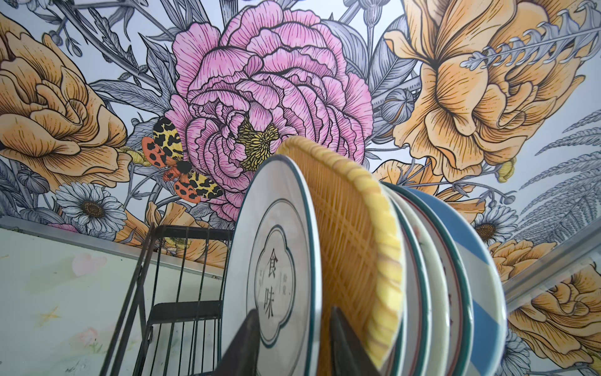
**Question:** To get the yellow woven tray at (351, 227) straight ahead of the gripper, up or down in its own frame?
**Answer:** The gripper should go up.

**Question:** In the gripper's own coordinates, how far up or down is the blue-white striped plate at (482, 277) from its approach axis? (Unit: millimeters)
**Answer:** It's 31 millimeters down.

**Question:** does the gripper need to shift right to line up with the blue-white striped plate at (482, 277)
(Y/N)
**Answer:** Y

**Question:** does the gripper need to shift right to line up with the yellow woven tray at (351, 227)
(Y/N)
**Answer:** Y

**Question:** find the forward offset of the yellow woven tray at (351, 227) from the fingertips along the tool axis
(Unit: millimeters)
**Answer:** Around 25 millimeters forward.

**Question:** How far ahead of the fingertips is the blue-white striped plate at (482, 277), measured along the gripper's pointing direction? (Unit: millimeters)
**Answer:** 53 millimeters from the fingertips.

